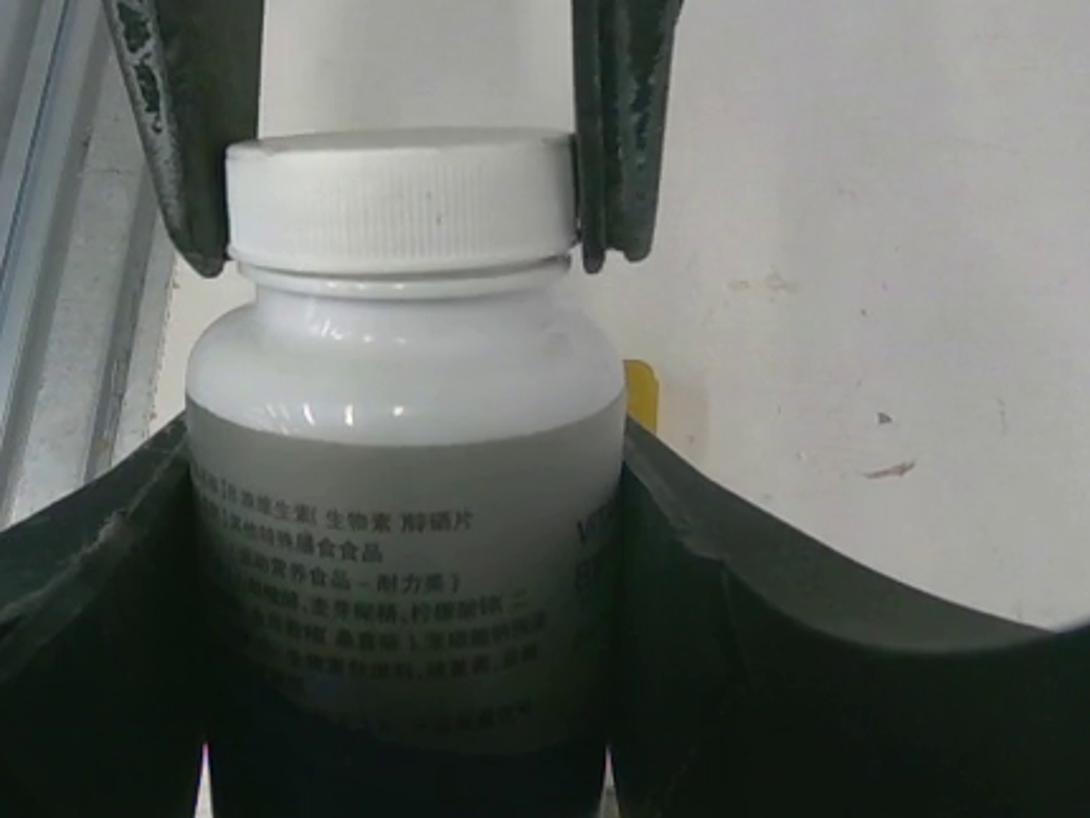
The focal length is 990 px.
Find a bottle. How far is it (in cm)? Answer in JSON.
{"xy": [406, 414], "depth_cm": 9.3}
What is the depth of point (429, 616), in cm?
9.5
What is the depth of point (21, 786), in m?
0.07
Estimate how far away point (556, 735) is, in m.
0.10
